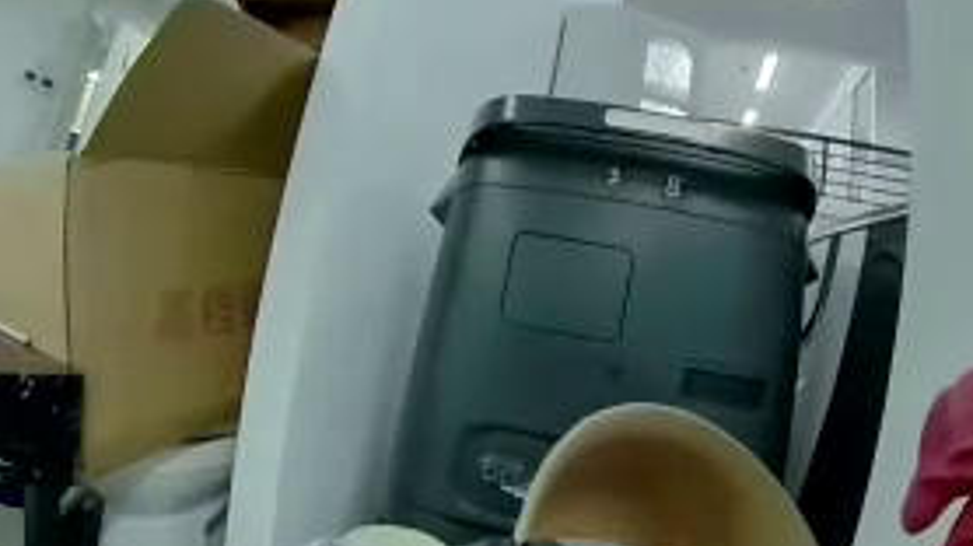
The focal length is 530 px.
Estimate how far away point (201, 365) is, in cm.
81.1
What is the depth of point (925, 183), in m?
0.523
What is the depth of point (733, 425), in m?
0.641
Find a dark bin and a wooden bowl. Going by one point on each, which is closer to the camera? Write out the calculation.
Dark bin: pixel (603, 267), depth ~ 67.0 cm
Wooden bowl: pixel (687, 484), depth ~ 14.5 cm
Depths: 14.5 < 67.0
Closer to the camera: wooden bowl
